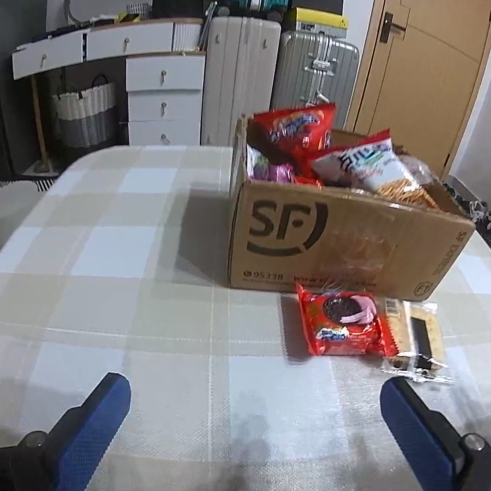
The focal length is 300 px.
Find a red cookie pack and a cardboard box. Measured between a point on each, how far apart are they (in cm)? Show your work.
Red cookie pack: pixel (343, 324), depth ≈ 21.2 cm
Cardboard box: pixel (311, 236), depth ≈ 21.2 cm
Offset across the image ≈ 6.8 cm
Depth offset = 21.2 - 21.2 = 0.0 cm
Straight-line distance = √(offset across the image² + depth offset²) = √(6.8² + 0.0²) = 6.8 cm
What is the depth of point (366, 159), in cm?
23.3
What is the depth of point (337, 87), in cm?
121.3
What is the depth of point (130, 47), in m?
0.97
